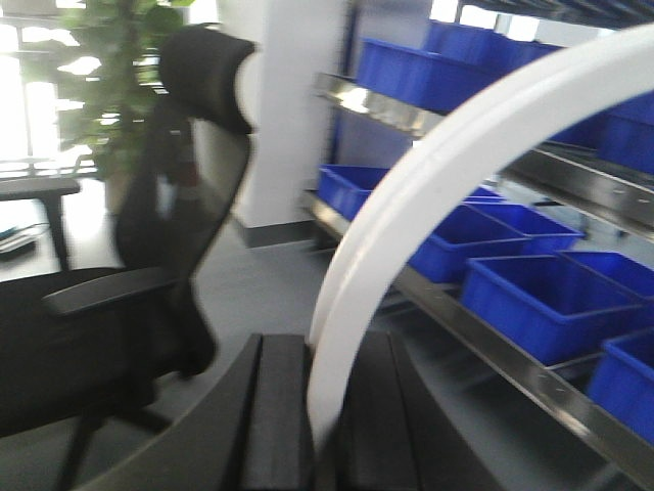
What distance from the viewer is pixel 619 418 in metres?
1.248

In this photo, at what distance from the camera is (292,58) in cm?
206.9

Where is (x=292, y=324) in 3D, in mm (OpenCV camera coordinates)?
(-93, 393, 1953)

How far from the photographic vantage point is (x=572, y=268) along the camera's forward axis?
5.780 ft

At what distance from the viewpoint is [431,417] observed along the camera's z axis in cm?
8.0

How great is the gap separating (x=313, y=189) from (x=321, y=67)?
1.796 ft

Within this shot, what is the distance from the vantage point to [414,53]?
1604 mm

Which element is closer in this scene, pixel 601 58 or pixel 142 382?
pixel 601 58

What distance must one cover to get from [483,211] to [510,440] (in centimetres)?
90.7

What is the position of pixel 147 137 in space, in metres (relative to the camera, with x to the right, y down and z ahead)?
(-0.456, -0.228, 1.376)

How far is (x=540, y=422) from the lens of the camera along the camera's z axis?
1.665 m

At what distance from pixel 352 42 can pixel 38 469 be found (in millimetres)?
1804

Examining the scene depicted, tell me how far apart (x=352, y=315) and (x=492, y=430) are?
1747 mm

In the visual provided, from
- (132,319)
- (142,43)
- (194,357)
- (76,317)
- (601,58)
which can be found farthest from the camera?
(142,43)

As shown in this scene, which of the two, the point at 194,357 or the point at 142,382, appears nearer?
the point at 142,382

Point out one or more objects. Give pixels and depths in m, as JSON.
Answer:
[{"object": "white curved PVC pipe", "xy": [409, 195], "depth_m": 0.082}]

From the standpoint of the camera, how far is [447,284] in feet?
5.597

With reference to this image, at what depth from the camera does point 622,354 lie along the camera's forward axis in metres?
1.211
